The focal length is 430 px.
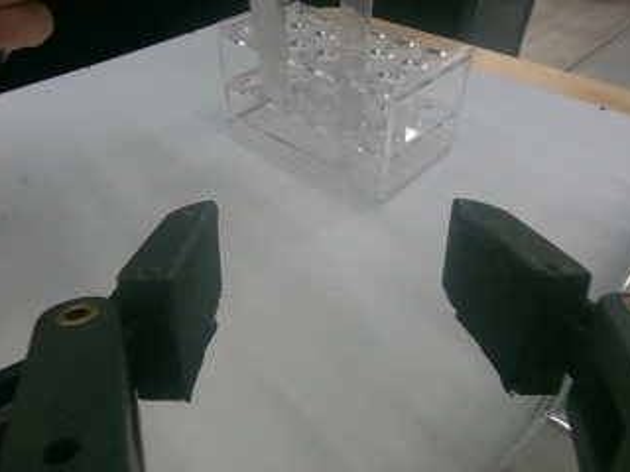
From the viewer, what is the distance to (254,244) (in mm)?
244

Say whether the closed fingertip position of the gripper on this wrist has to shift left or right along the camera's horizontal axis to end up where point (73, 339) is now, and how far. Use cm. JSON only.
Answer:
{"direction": "left", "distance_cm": 4.1}

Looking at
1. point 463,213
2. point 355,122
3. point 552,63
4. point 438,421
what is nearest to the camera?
point 463,213

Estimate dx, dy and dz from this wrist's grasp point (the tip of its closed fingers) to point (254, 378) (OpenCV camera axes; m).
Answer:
(-0.032, 0.056, 0.074)

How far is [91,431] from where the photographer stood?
48 mm

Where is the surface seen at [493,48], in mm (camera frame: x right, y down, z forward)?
(695, -735, 1682)

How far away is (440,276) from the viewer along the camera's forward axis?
227 millimetres

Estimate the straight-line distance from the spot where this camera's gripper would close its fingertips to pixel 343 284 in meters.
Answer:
0.11

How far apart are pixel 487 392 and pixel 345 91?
0.567 feet

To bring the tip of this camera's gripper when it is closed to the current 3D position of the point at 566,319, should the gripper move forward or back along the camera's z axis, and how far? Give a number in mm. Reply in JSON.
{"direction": "back", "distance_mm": 36}

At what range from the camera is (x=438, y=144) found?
29.1 cm

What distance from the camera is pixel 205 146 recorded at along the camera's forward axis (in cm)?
31.6

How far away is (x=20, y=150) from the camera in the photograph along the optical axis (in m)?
0.31

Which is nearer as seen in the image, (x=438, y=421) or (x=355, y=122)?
(x=438, y=421)

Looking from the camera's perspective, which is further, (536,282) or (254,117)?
(254,117)

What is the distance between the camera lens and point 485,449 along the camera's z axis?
166 mm

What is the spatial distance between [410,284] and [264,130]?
0.17 meters

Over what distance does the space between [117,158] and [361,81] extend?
0.18 m

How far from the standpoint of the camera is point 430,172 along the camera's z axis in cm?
29.2

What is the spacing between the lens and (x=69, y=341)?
0.203 feet

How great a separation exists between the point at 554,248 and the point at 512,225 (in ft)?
0.04

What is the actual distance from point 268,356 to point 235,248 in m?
0.07

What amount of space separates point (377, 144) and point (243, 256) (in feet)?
0.34

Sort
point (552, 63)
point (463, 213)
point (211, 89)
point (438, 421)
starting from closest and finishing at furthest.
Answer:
1. point (463, 213)
2. point (438, 421)
3. point (211, 89)
4. point (552, 63)

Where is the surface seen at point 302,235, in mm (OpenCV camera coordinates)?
(-8, -1, 250)

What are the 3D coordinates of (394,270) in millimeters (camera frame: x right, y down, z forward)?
(42, 18, 230)

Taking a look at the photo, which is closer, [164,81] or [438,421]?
[438,421]
